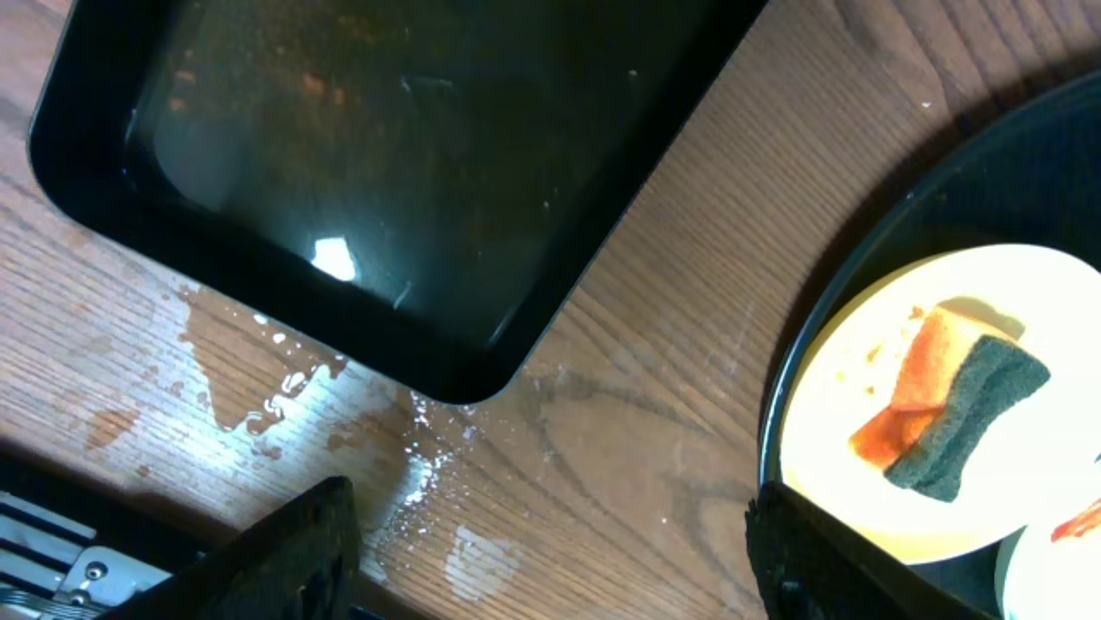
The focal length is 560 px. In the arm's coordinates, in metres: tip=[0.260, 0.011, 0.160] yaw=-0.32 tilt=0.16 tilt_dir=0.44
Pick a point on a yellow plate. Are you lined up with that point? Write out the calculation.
Yellow plate: at (1026, 286)
Spot straight below the gripper: (510, 261)
Gap right in the picture ≈ 0.247 m
Gap up in the picture ≈ -0.013 m
Picture right, in the arm's axes = (cos(yaw), sin(yaw)) = (cos(-0.32), sin(-0.32)) = (0.949, -0.315)
Picture up, in the arm's axes = (-sin(yaw), cos(yaw)) = (0.315, 0.949)
Move = gap right · picture right + gap up · picture up = 0.247 · (0.949, -0.315) + (-0.013) · (0.315, 0.949) = (0.230, -0.090) m
New position = tip + move = (0.260, 0.011) + (0.230, -0.090) = (0.490, -0.079) m
Length of the move = √(0.230² + (-0.090)²) = 0.247 m
Lined up (within 0.02 m)? 0.247 ≥ 0.02, so no
